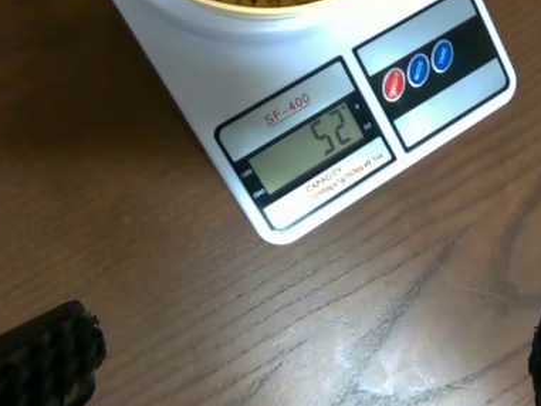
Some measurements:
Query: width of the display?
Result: 0.018 m
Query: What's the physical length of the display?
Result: 0.052 m
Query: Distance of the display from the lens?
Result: 0.212 m
